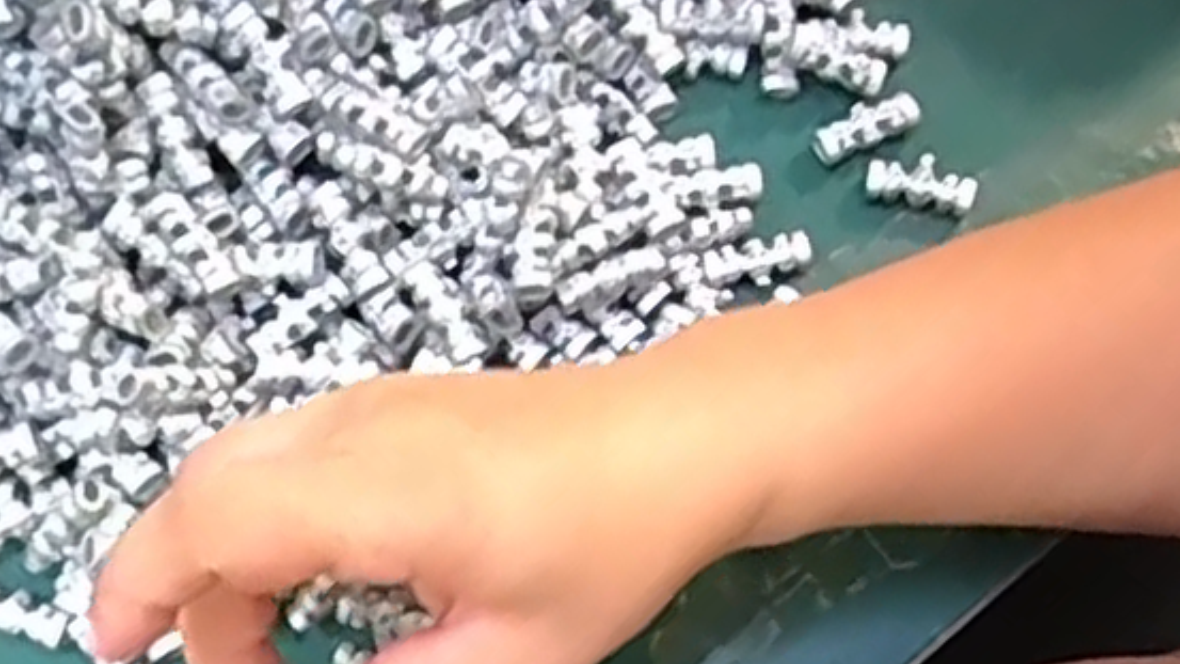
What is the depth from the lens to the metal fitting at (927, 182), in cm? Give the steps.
Edge pixels: (864, 174), (977, 194)
True size parallel to the image plane ≈ 3.2 cm
Size in the image = √((977 - 864)² + (194 - 174)²) = 115 px
Focal length ≈ 1320 px
Distance = focal length · true size / size in the image = 1320 · 3.2 / 115 = 36.7 cm
